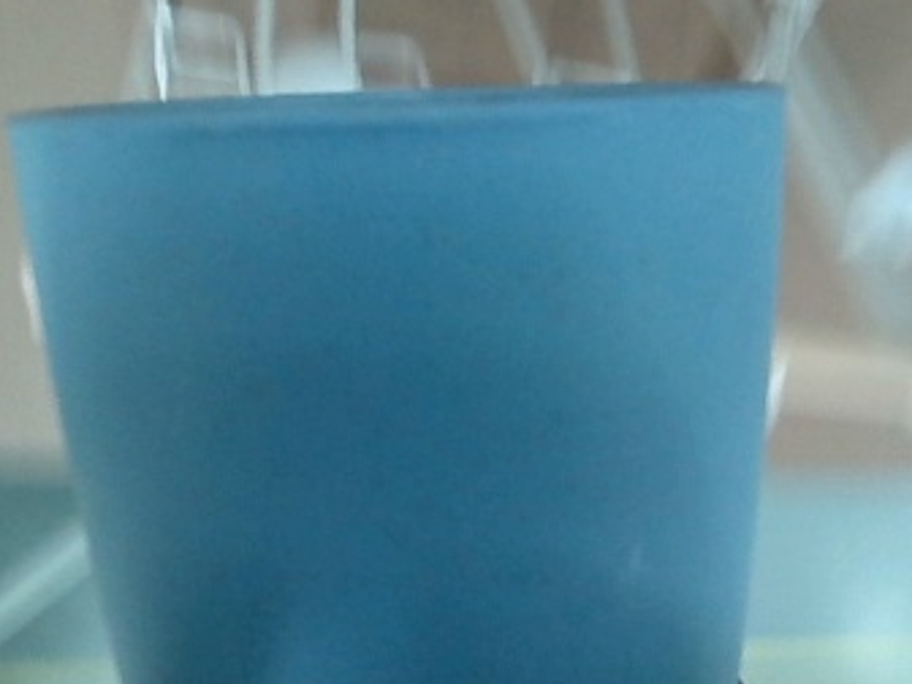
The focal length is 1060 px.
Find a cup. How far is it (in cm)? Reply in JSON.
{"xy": [408, 359], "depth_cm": 8.5}
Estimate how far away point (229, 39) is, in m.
0.373
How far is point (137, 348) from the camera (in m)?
0.086
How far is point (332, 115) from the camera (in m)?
0.078
